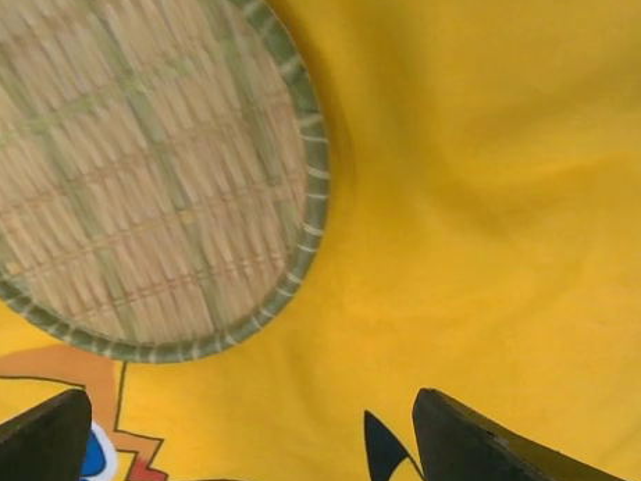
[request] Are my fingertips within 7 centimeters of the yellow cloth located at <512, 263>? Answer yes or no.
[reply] No
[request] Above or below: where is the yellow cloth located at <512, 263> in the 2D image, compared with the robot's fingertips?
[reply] Above
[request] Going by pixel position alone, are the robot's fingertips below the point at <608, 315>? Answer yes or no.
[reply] Yes
